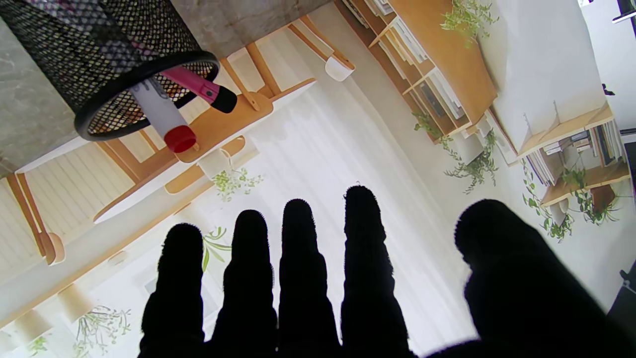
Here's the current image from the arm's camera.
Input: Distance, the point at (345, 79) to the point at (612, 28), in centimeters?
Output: It's about 237.1 cm.
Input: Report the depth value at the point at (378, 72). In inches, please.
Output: I'd say 20.3 in.
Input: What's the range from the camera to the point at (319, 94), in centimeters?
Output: Looks like 48.4 cm.
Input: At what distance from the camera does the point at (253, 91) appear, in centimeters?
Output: It's about 45.9 cm away.
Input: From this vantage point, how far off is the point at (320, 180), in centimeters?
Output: The camera is 46.0 cm from the point at (320, 180).
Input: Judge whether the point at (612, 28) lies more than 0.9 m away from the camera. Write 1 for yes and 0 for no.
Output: 1
